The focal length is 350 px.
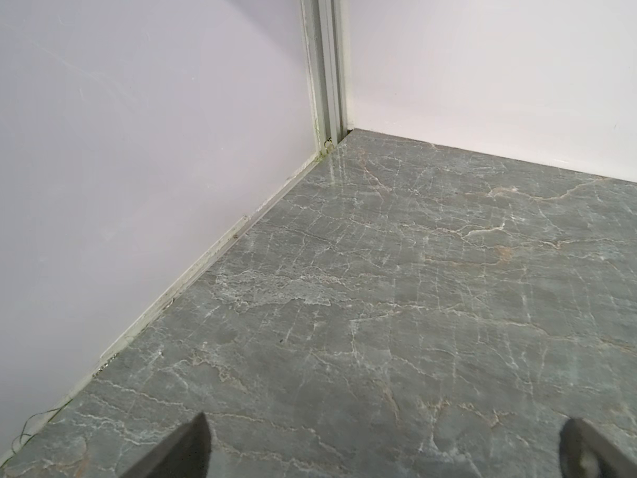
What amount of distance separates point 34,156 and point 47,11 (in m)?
0.074

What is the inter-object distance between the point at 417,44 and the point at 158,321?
1.216ft

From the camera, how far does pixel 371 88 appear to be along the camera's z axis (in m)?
0.457

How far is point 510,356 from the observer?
21.2 cm

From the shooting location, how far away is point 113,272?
28.1cm

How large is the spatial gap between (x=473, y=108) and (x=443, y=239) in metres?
0.193

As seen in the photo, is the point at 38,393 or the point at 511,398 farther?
the point at 38,393

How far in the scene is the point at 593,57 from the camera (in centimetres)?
31.4

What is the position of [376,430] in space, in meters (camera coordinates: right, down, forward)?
(0.033, 0.100, 0.196)

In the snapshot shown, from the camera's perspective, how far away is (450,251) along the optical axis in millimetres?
287

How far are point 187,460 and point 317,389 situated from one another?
137 millimetres

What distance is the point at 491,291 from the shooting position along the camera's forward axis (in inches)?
9.91

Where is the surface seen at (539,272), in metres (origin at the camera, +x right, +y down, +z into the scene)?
(0.175, 0.025, 0.257)

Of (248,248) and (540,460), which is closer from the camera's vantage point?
(540,460)

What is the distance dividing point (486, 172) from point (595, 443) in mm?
334

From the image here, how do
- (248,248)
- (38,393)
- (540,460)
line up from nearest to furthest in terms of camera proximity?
(540,460) < (38,393) < (248,248)

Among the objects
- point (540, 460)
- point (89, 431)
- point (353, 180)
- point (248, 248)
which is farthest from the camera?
point (353, 180)

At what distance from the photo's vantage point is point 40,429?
24.9 centimetres

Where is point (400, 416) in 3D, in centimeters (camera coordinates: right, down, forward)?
(4.8, 9.5, 19.8)

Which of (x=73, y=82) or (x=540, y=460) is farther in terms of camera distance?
(x=73, y=82)

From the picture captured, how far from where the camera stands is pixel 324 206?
0.356 meters

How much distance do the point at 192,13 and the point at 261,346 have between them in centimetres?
24.3

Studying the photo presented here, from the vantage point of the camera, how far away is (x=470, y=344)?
22.3 cm
